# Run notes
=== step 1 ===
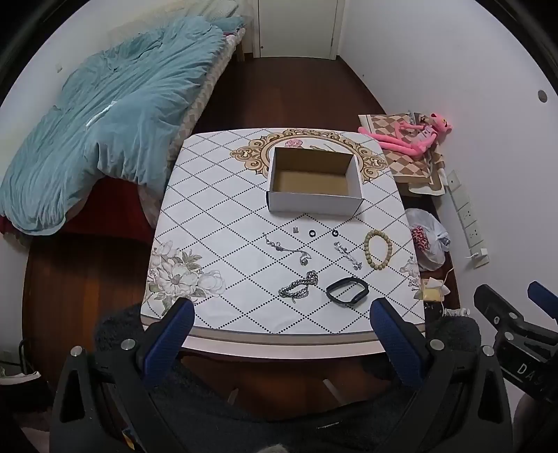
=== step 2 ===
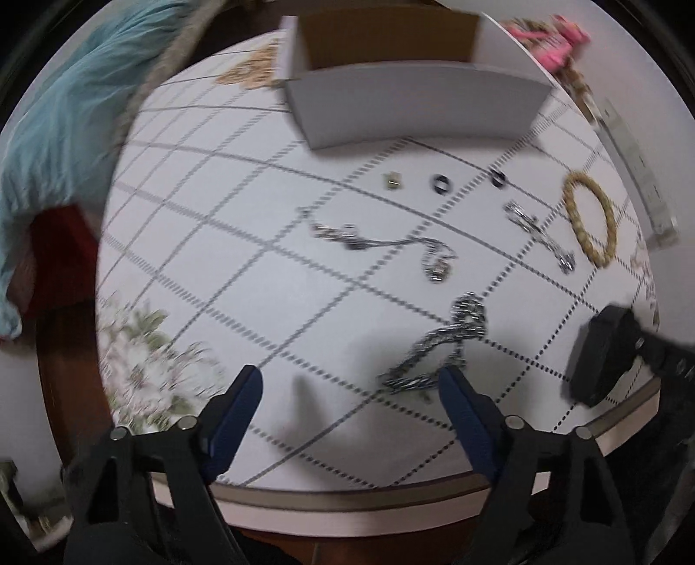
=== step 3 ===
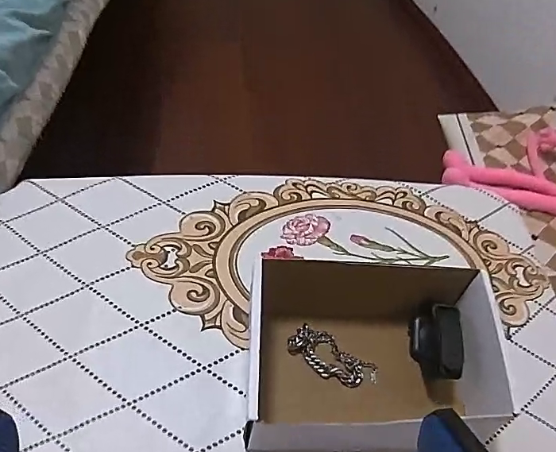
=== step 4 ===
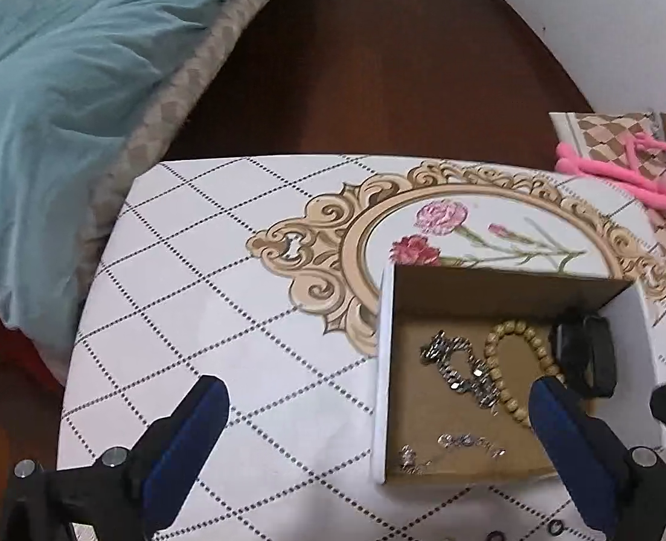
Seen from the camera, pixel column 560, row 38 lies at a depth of 108.8 centimeters.
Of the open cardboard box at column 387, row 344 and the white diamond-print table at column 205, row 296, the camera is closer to the open cardboard box.
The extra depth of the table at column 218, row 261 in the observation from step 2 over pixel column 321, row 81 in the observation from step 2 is 5.8 centimeters.
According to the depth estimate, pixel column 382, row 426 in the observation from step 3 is 27.0 centimeters from the camera.
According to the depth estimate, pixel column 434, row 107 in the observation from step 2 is 13.9 centimeters from the camera.
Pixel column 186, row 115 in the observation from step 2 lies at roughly 20.4 centimeters from the camera.
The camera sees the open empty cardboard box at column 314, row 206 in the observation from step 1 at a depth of 40.8 centimeters.
